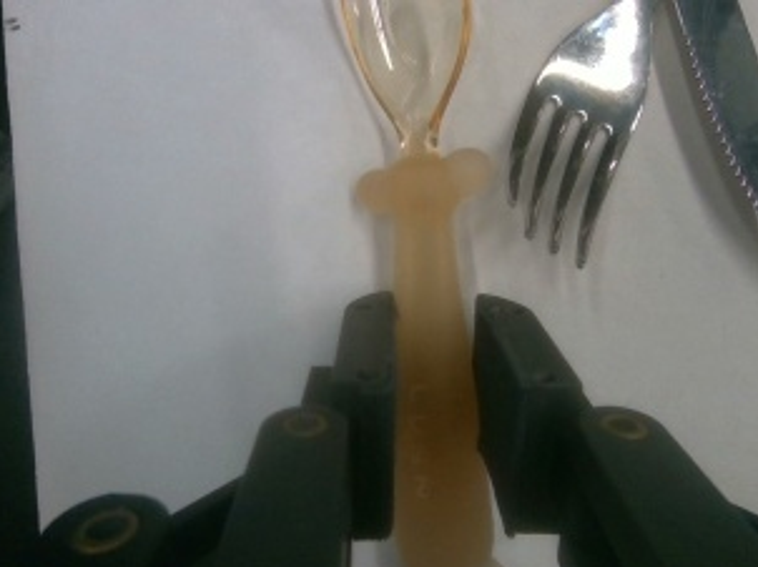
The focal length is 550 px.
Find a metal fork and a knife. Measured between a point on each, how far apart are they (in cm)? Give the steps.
Metal fork: at (591, 81), depth ≈ 12.1 cm
Knife: at (724, 61), depth ≈ 11.7 cm
Gap in the image plane ≈ 2.7 cm
Depth gap = 12.1 - 11.7 = 0.4 cm
Straight-line distance = sqrt(gap in the image plane^2 + depth gap^2) = sqrt(2.7^2 + 0.4^2) = 2.7 cm
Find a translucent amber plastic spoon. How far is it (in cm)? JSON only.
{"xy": [407, 33], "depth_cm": 12.0}
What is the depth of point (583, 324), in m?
0.116
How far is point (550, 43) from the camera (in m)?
0.123
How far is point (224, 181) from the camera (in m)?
0.113
